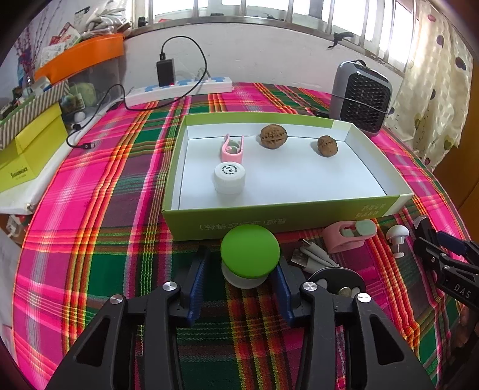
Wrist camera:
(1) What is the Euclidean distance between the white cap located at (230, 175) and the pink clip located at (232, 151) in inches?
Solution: 2.0 in.
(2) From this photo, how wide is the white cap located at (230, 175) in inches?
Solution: 1.0 in.
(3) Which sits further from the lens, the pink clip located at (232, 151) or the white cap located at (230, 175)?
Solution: The pink clip.
